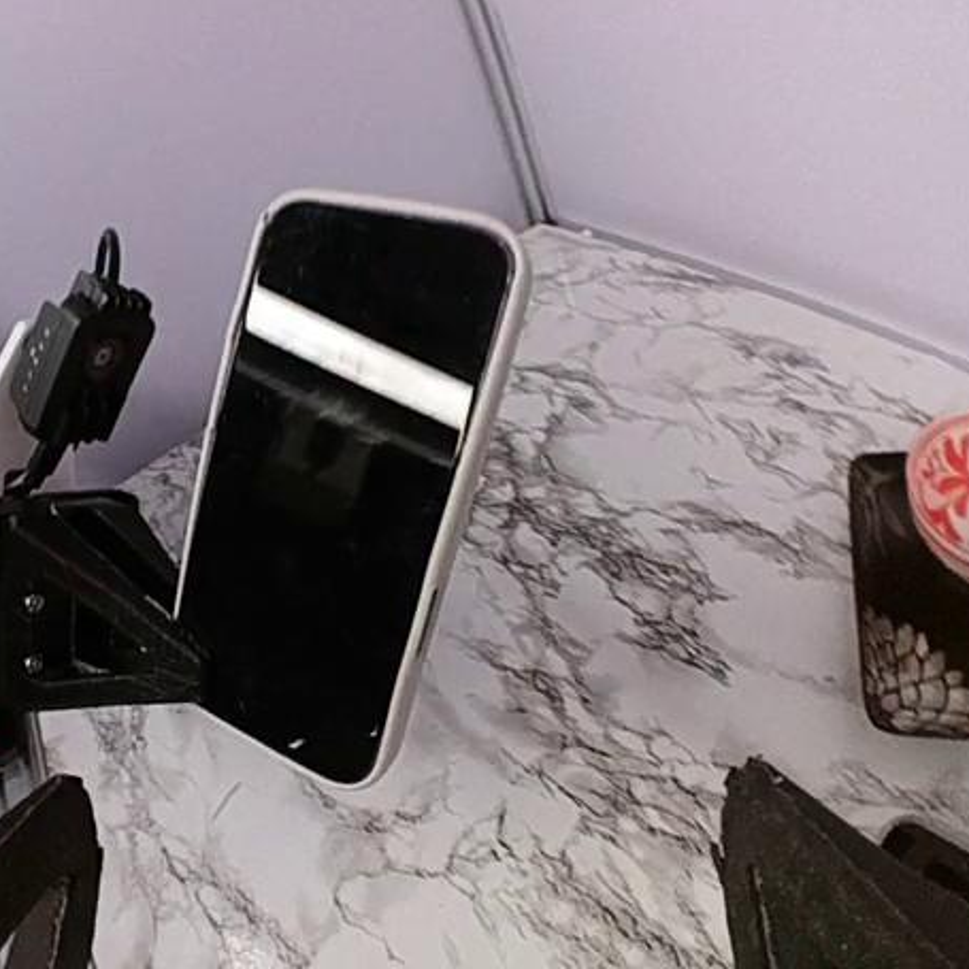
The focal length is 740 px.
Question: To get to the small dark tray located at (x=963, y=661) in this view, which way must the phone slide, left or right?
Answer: Right.

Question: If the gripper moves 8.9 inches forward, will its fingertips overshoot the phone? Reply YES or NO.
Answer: YES.

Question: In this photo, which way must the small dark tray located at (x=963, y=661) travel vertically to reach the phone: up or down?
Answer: Up.

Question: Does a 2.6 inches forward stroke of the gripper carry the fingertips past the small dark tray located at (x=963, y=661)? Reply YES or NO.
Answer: NO.

